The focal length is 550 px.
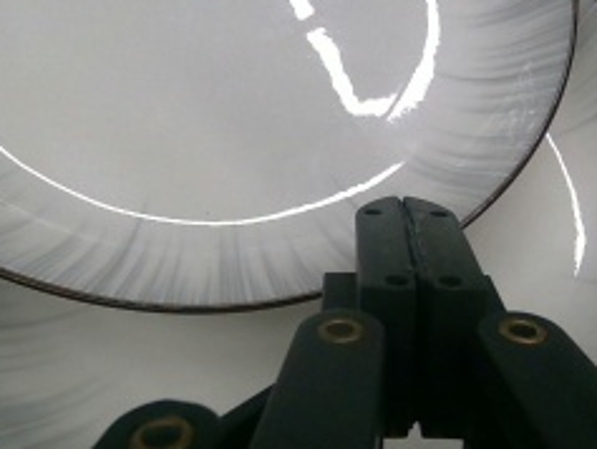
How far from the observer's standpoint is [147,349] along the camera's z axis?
0.381 feet

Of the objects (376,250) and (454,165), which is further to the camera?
(454,165)

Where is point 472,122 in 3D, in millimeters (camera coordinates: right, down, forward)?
(47, -28, 145)

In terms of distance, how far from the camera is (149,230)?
13.5cm

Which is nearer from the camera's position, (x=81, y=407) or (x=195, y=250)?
(x=81, y=407)

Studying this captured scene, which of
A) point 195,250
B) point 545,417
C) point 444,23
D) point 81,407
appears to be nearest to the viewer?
point 545,417

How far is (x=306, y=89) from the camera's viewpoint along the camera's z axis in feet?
0.534

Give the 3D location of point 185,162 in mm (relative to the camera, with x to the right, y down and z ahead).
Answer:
(-30, -16, 150)

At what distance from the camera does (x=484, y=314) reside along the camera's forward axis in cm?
7.3

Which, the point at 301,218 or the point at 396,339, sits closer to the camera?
the point at 396,339

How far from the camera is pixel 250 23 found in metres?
0.169

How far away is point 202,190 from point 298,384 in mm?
92

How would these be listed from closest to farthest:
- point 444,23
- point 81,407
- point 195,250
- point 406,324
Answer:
point 406,324, point 81,407, point 195,250, point 444,23

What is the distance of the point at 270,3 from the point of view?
0.561 feet

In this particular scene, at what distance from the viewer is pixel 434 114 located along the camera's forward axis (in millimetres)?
154

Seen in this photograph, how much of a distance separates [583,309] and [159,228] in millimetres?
99

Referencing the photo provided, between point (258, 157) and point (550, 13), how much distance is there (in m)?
0.087

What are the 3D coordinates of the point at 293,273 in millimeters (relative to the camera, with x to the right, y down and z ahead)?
(-1, 11, 128)

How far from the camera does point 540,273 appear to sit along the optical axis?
125 mm

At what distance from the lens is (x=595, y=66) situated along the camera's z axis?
140 mm

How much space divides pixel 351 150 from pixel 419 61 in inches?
1.41

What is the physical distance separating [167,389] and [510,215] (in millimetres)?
90
